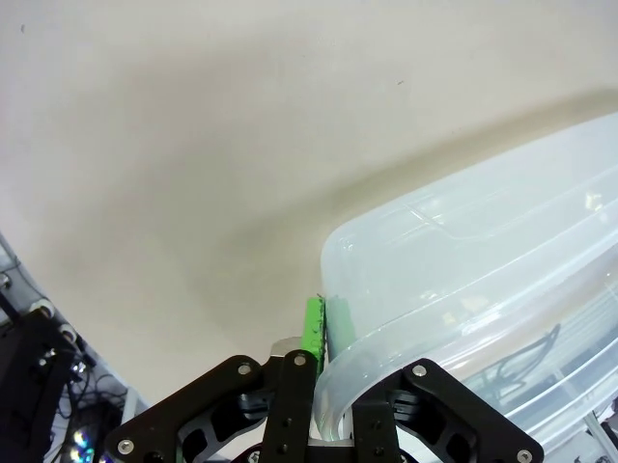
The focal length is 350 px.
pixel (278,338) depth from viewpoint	21.4 cm
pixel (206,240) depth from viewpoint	17.3 cm
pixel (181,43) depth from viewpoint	12.6 cm
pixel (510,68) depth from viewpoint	15.3 cm
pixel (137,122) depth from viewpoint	13.9 cm
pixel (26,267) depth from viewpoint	16.0 cm
